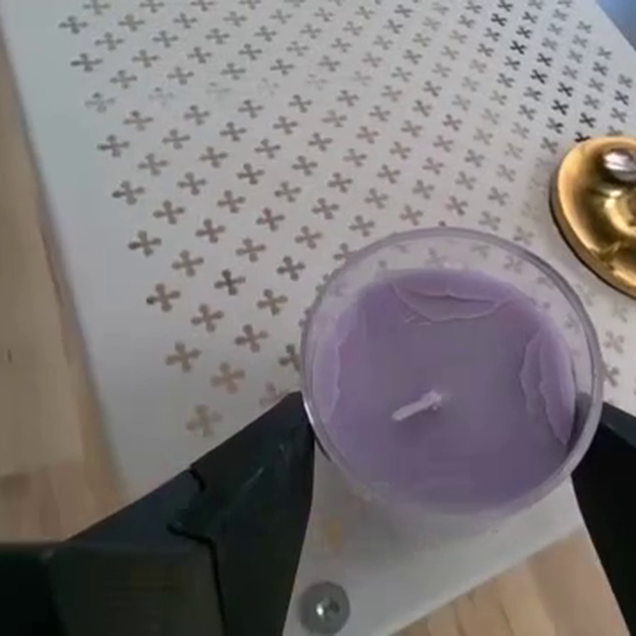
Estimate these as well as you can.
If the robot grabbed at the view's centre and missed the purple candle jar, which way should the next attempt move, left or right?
right
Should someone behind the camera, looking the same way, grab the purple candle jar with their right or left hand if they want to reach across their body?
left
